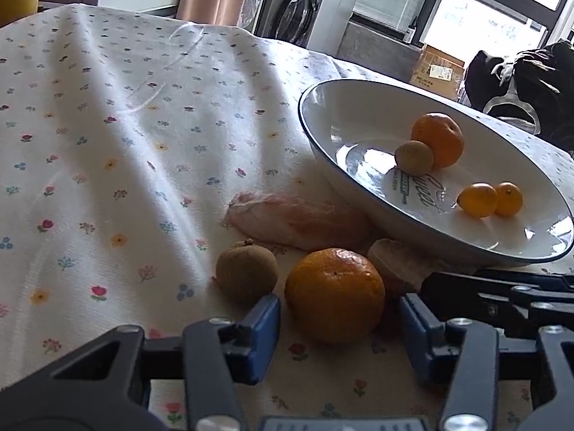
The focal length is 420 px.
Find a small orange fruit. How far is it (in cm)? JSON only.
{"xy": [509, 194], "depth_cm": 29.1}
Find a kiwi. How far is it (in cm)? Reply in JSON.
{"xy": [247, 273], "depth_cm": 16.0}
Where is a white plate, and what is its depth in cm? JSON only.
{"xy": [354, 121], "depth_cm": 31.5}
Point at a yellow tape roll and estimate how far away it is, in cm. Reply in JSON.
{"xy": [16, 1], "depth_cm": 29.6}
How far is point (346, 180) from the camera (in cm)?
20.6
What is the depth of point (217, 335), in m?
0.091
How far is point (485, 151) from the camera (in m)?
0.344
